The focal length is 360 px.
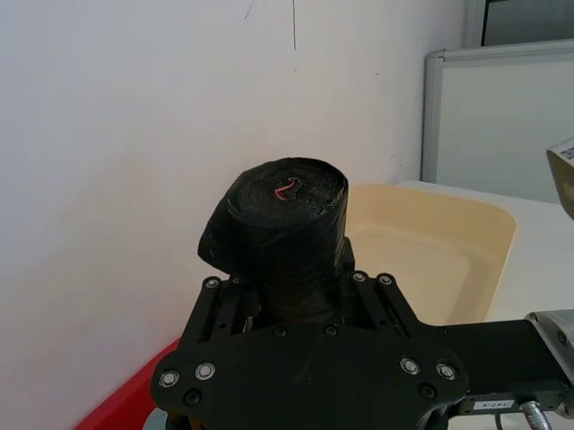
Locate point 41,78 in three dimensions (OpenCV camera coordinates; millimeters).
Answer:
(-166, -95, 236)

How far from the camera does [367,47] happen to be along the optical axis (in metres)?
0.60

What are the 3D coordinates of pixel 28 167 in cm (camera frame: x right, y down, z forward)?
(-17.9, -3.5, 24.1)

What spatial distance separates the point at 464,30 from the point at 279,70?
1105 millimetres

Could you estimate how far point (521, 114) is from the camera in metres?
0.90

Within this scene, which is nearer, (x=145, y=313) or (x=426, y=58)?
(x=145, y=313)

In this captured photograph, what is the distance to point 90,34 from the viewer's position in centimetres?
25.4

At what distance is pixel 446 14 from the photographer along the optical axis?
91.0 centimetres

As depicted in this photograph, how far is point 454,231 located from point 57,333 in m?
0.51

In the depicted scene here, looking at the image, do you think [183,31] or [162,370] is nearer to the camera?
[162,370]

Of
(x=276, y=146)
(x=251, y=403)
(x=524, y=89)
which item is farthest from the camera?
(x=524, y=89)

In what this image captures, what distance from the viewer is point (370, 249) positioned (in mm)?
557

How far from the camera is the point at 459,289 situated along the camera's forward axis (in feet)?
1.51

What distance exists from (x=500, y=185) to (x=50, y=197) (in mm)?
1096

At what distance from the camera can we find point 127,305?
0.32 m

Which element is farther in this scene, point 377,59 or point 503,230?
point 377,59

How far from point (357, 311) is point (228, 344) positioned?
2.40 inches

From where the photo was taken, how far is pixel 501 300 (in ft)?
1.45

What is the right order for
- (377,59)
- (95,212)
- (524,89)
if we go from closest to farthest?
(95,212)
(377,59)
(524,89)

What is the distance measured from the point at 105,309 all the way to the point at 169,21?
25.6 centimetres

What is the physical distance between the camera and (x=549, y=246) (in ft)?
1.69

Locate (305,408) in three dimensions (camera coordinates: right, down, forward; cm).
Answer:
(0.4, 4.8, 8.9)

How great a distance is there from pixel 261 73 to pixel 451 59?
0.75 metres
